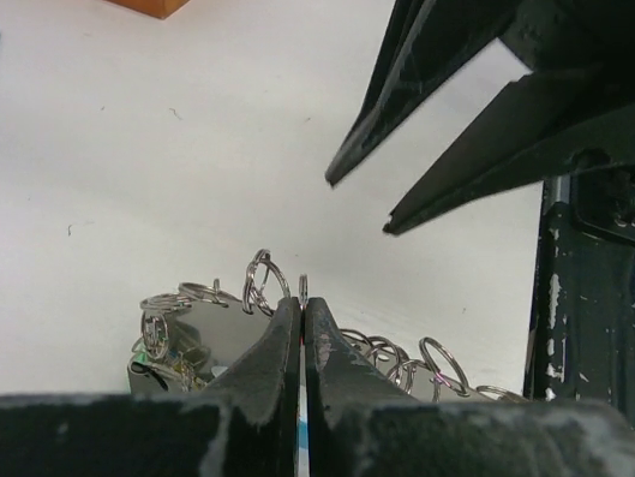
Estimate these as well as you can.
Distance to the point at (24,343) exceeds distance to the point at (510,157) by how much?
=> 12.2 centimeters
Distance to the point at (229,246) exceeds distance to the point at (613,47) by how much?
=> 19.6 centimeters
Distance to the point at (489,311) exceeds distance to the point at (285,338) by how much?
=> 20.7 centimeters
